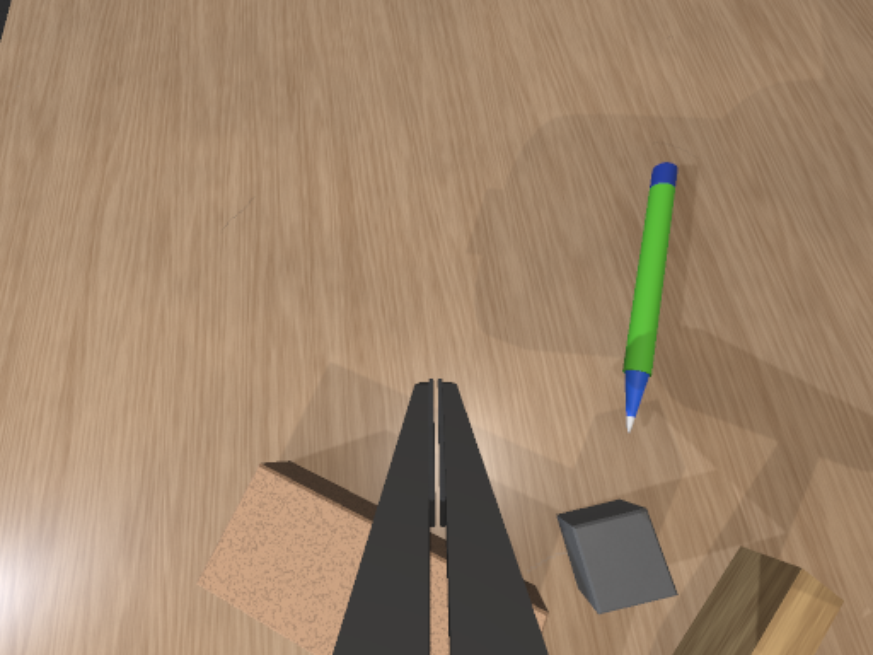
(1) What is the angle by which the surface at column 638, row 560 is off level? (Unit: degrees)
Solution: 0
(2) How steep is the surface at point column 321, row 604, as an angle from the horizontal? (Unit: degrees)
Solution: 0
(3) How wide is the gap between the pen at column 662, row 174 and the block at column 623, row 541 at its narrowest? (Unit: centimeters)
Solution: 2.2
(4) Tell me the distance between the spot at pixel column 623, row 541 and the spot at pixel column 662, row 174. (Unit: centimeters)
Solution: 13.7
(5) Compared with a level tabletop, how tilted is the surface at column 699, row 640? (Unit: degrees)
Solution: 90
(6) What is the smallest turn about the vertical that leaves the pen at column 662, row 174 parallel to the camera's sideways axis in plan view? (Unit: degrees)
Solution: 75
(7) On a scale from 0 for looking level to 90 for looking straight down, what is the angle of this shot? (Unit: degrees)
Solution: 73
